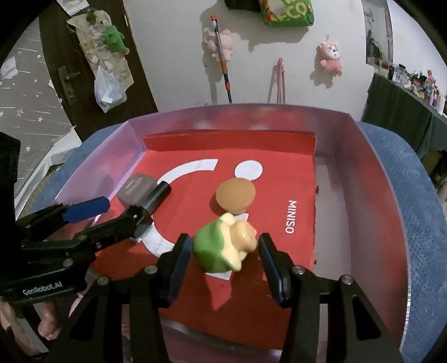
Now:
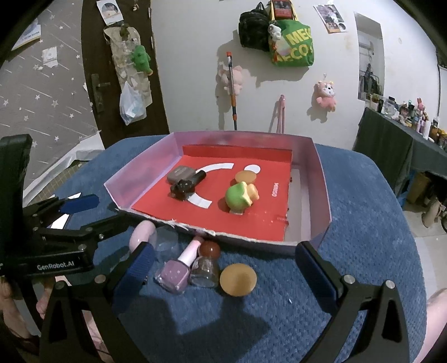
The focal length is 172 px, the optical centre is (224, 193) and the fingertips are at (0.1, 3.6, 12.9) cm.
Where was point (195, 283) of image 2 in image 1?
out of view
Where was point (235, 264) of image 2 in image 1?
out of view
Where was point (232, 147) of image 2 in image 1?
[215, 132]
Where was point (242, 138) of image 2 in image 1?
[230, 115]
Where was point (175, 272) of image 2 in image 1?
out of view
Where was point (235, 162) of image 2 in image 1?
[221, 158]
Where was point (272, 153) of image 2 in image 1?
[281, 138]
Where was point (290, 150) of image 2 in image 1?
[311, 133]
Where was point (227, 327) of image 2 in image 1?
out of view
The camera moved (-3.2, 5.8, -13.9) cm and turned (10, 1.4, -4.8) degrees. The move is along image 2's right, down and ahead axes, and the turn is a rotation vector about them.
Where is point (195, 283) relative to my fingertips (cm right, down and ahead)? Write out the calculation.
In image 1: out of view, so can't triangulate
Depth ≈ 16.6 cm
Right of the camera ≈ -3.1 cm
Down from the camera ≈ 9.8 cm
From the fingertips = (right, down, depth) - fingertips = (-3.1, 9.8, 16.6) - (0.1, 3.6, 12.9) = (-3.2, 6.2, 3.7) cm
Between the fingers? no
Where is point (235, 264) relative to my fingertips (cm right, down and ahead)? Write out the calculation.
In image 1: out of view, so can't triangulate
Depth ≈ 17.3 cm
Right of the camera ≈ 1.2 cm
Down from the camera ≈ 7.6 cm
From the fingertips = (right, down, depth) - fingertips = (1.2, 7.6, 17.3) - (0.1, 3.6, 12.9) = (1.1, 4.0, 4.4) cm
Between the fingers? no
